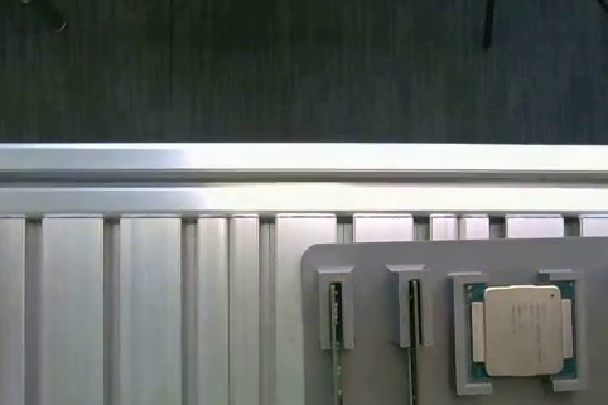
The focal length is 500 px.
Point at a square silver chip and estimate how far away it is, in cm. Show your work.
Pixel: (522, 313)
Opposite edges: (524, 285), (524, 375)
Span in pixels = 375 - 285 = 90 px
Actual span: about 4.3 cm
Distance from the camera = focal length * actual span / span in pixels = 500 * 4.3 / 90 = 23.9 cm
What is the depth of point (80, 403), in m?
0.250
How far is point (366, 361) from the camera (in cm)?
24.6
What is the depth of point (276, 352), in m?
0.252
